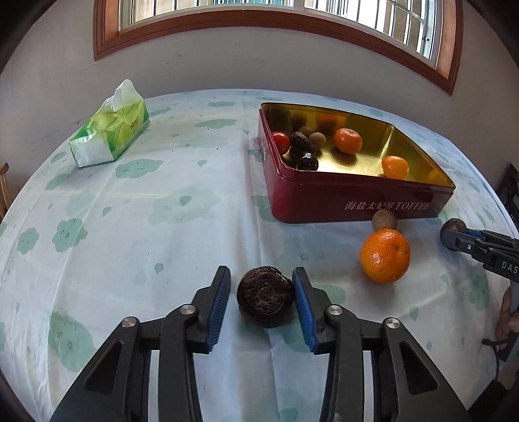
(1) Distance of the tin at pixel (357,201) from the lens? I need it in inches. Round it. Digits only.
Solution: 6
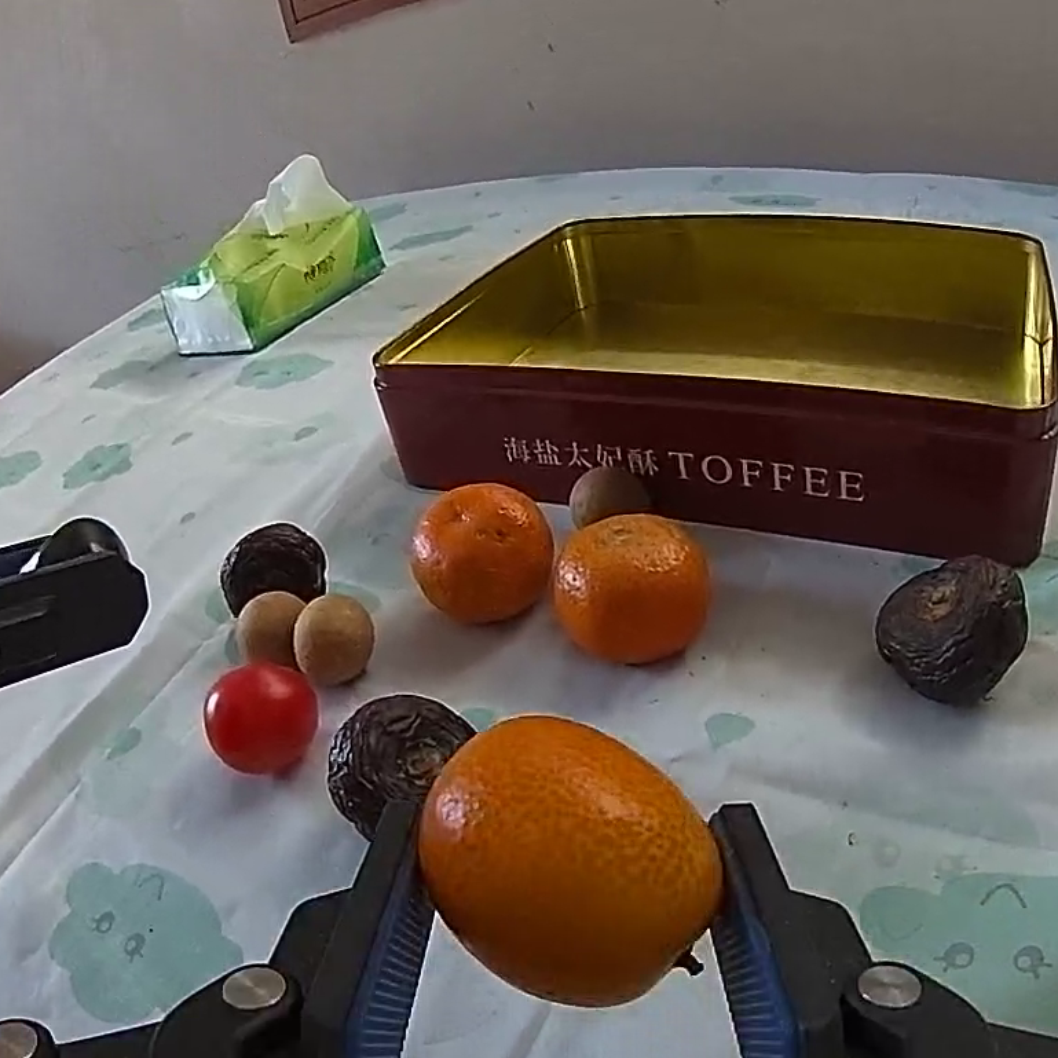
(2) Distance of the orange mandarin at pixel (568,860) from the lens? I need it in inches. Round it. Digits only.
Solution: 4
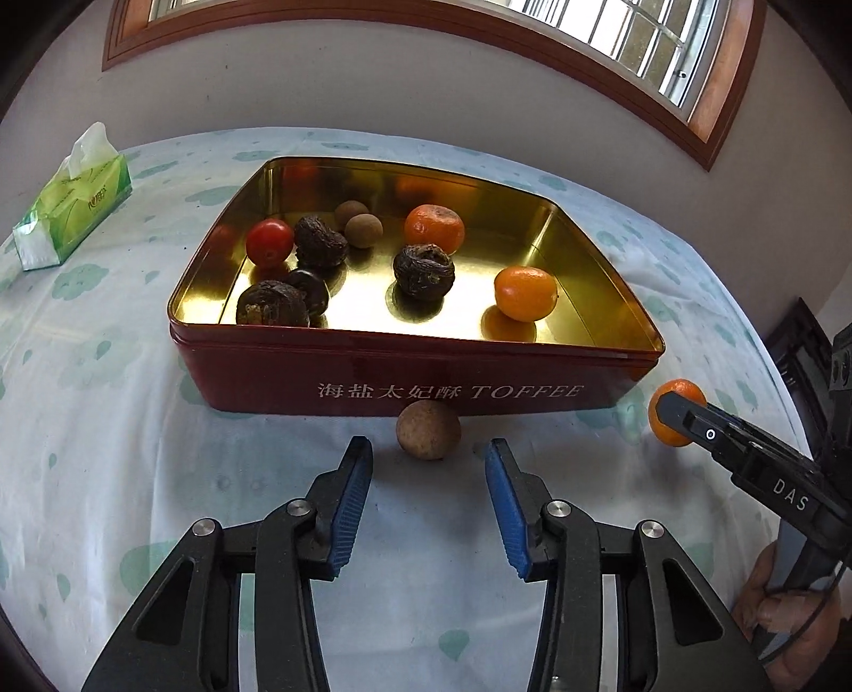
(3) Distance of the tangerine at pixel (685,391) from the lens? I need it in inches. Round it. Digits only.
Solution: 6
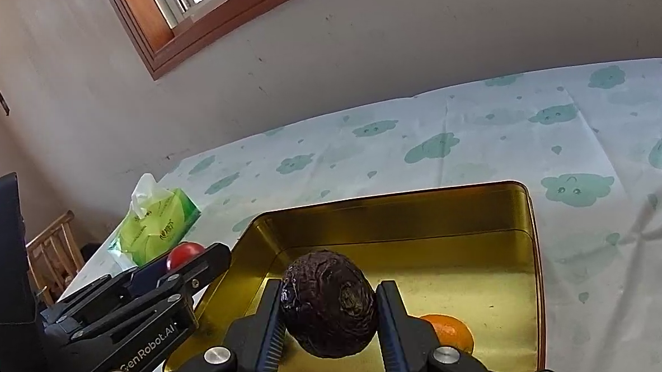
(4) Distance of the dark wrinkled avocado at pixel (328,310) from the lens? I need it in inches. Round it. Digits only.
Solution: 4
